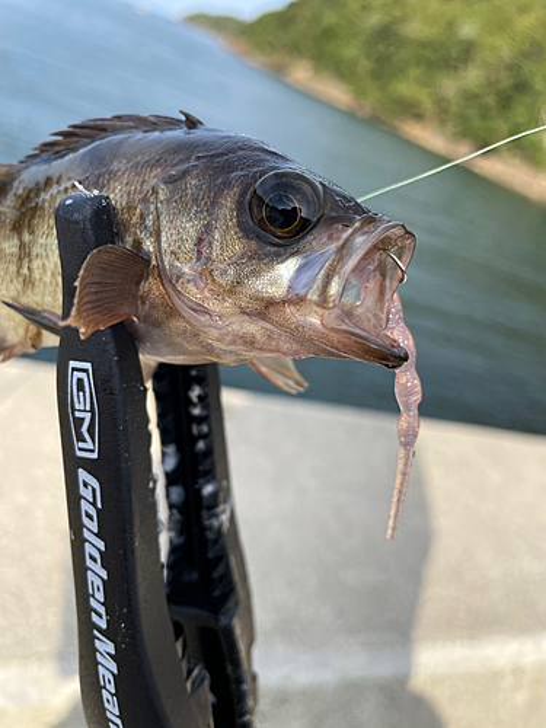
Query: Looking at this photo, what's the depth of pixel (18, 286)? No need to be exact.
Result: approx. 6 inches
Query: What is the Euclidean distance between pixel (18, 286) and the pink soft plastic worm lure seen at (408, 412)? No need to be exact.
Result: approx. 3 inches
Query: Distance from camera to the pink soft plastic worm lure seen at (408, 412): does it exceed 2 inches?
Result: yep
Query: How much distance separates the camera from pixel (70, 348)? No need to be exact.
Result: approx. 5 inches
Query: i need the depth for pixel (229, 281)
No need to be exact.
Result: approx. 5 inches
